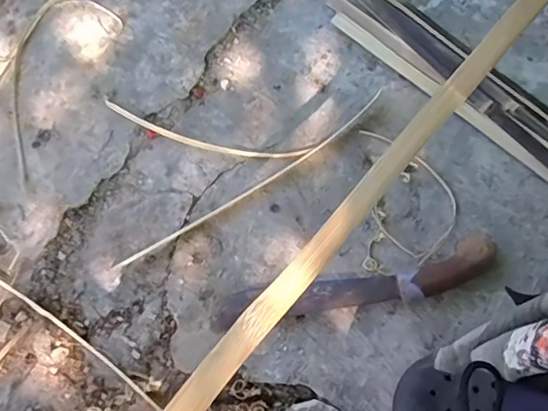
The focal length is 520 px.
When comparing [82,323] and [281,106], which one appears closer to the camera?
[82,323]

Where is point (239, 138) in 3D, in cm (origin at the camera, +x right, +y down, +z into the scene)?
(-5.2, -10.6, 83.9)

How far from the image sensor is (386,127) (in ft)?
2.701

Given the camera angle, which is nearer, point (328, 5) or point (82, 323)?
point (82, 323)

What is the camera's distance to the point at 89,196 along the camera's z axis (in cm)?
83.3

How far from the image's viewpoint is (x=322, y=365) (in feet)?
2.305

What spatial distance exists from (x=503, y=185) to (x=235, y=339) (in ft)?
1.918

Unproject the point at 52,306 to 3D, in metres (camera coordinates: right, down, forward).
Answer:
(-0.305, 0.141, 0.774)

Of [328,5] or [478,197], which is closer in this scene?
[478,197]

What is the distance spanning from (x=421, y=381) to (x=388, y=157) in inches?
15.21

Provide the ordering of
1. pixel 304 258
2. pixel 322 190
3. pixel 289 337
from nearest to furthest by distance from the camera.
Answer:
pixel 304 258 < pixel 289 337 < pixel 322 190

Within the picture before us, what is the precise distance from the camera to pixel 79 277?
0.788 meters

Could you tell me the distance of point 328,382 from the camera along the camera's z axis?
69.3 cm

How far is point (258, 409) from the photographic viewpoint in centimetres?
70.1

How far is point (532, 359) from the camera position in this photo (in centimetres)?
35.1

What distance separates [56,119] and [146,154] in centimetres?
15.8

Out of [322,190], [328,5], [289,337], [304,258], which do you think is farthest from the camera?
[328,5]

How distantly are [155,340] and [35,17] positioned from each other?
59.0cm

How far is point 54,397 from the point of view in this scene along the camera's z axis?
737mm

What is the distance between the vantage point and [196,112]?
0.858 m

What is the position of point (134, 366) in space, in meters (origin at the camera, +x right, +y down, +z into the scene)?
(-0.185, 0.217, 0.732)

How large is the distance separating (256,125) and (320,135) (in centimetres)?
10.6

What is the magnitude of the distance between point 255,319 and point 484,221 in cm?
53.1
